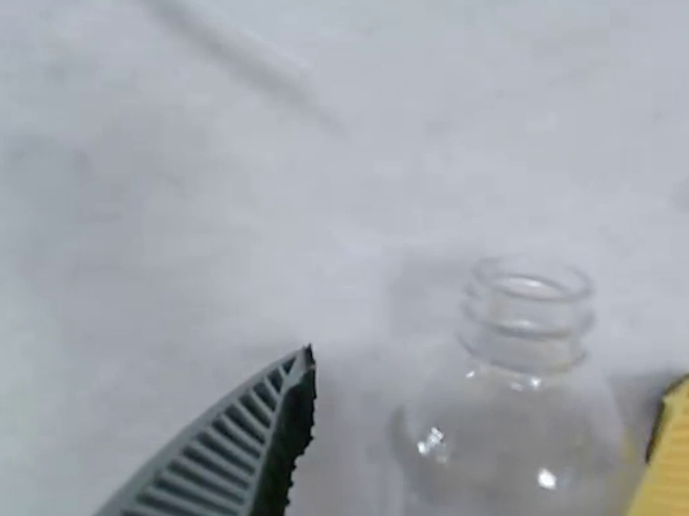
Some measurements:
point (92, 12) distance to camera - 4.8 inches
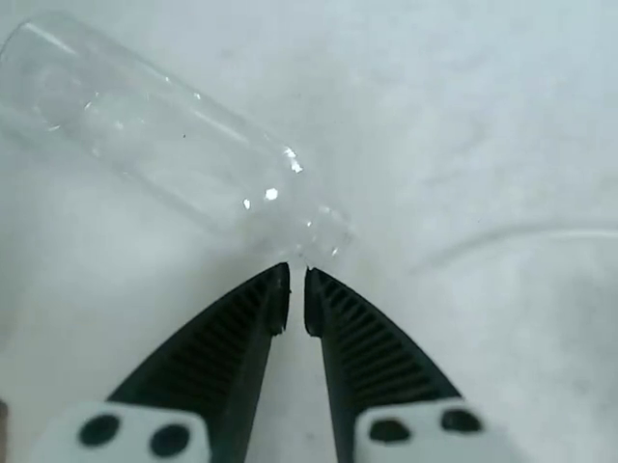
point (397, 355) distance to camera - 3.9 inches
